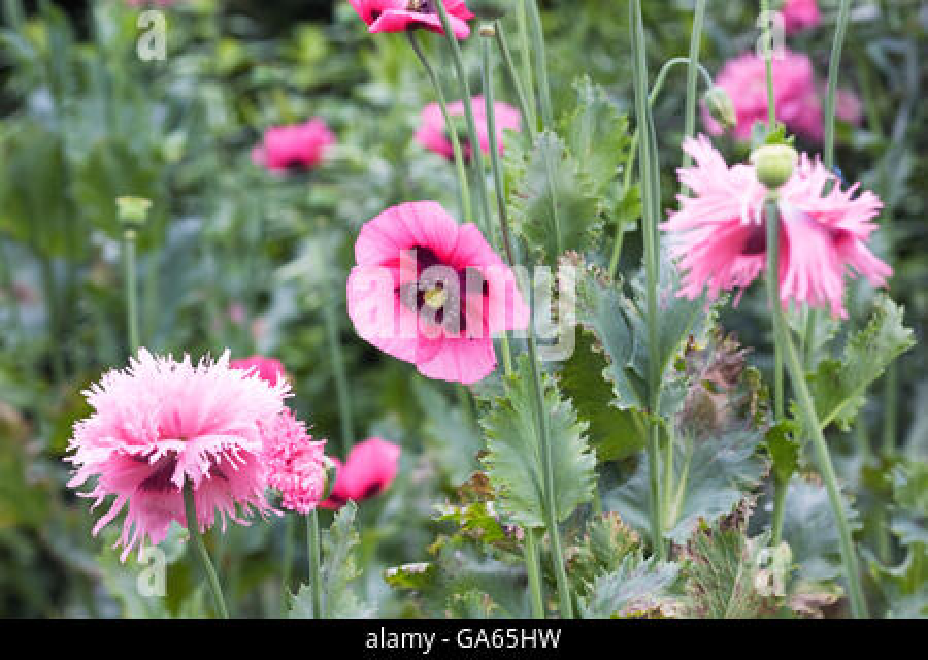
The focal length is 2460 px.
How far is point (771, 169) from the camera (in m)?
1.166
